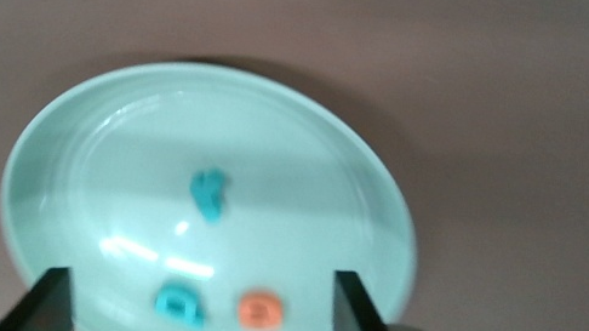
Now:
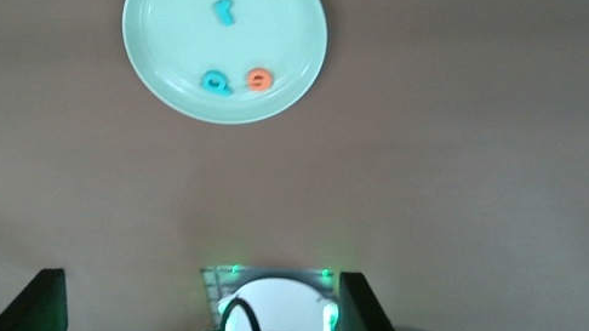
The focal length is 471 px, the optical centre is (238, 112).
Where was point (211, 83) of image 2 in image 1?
[170, 305]
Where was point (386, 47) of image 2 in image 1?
[505, 285]
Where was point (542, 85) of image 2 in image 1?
out of view
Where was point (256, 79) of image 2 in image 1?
[254, 309]
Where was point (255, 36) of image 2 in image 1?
[261, 240]
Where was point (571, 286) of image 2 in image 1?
out of view
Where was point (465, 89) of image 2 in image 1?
out of view
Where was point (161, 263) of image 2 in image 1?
out of view
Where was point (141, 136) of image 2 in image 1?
out of view
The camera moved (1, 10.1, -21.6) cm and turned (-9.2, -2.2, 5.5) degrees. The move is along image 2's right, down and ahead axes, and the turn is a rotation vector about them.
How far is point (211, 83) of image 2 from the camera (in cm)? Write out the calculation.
In image 1: (170, 305)
Lens distortion: small
Corrected for the turn = (170, 305) rotated by (9.2, 2.2, -5.5) degrees = (206, 225)
Disparity in y = 225 - 83 = 142 px
Pixels from centre = 225 - 112 = 113 px
Depth = (focal length × move down - pixels from centre × move ahead) / disparity = (471 × 10.1 - 113 × (-21.6)) / 142 = (4757.1 - (-2440.8)) / 142 = 7197.9 / 142 = 50.7 cm
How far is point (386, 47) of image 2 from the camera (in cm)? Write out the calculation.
In image 1: (505, 285)
Lens distortion: small
Corrected for the turn = (505, 285) rotated by (9.2, 2.2, -5.5) degrees = (530, 180)
Disparity in x = 530 - 386 = 144 px
Pixels from centre = 530 - 238 = 292 px
Depth = (focal length × move right - pixels from centre × move ahead) / disparity = (471 × 1 - 292 × (-21.6)) / 144 = (471 - (-6307.2)) / 144 = 6778.2 / 144 = 47.1 cm
